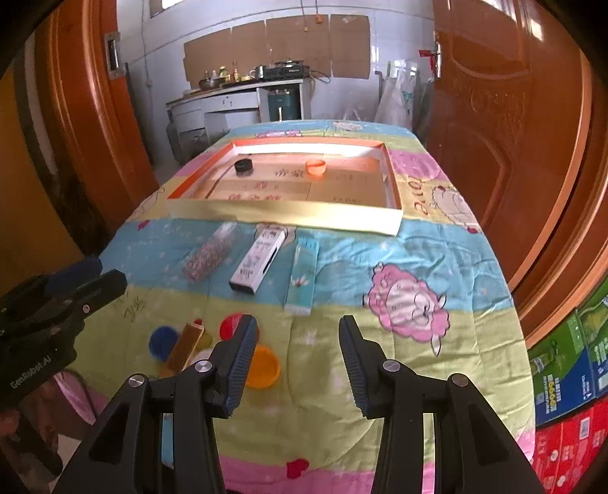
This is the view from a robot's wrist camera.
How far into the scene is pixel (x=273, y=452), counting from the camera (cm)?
I'd estimate 11.2 centimetres.
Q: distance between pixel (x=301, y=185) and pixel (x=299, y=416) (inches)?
About 10.9 inches apart.
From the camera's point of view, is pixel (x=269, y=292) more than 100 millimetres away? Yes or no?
Yes.
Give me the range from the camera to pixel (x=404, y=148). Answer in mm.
I'd estimate 440 millimetres.
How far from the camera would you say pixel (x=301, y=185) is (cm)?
Depth: 31.5 centimetres.
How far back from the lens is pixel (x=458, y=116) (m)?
The camera is 0.594 metres from pixel (x=458, y=116).
